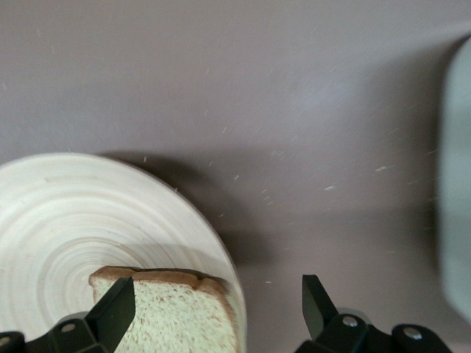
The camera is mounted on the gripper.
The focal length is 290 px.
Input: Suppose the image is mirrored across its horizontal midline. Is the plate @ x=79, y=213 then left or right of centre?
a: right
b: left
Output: b
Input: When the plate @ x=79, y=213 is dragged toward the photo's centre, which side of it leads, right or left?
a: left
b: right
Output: b
